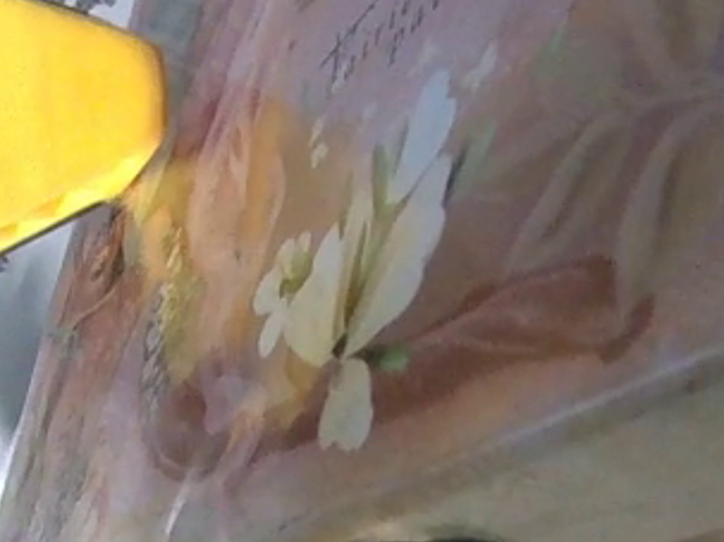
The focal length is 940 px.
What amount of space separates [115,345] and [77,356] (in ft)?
0.067

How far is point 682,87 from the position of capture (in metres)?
0.050

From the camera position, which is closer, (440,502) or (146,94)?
(440,502)

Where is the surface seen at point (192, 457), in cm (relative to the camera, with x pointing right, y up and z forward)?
(-1.7, -1.9, 9.6)

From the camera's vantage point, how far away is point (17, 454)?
16.6cm

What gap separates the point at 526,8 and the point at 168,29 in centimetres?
12.1

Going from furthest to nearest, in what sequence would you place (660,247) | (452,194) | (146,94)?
(146,94) > (452,194) > (660,247)

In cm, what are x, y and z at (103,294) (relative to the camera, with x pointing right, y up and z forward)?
(-4.0, -0.4, 15.3)

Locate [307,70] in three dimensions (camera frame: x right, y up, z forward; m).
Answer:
(-0.006, 0.022, 0.107)

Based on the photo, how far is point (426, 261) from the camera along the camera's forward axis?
6.8cm

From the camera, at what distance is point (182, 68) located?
15.8 centimetres

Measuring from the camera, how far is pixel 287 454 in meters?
0.077

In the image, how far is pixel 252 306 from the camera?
0.096 meters

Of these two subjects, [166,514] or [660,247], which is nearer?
[660,247]

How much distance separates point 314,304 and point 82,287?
0.313 feet

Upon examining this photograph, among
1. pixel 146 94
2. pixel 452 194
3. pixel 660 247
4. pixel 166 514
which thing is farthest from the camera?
pixel 146 94

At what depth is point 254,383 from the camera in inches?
3.47

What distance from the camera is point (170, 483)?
0.099 metres

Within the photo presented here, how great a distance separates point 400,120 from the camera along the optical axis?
0.081 meters

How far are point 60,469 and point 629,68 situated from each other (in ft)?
0.368

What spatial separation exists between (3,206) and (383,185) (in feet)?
0.337

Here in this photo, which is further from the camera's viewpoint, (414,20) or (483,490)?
(414,20)
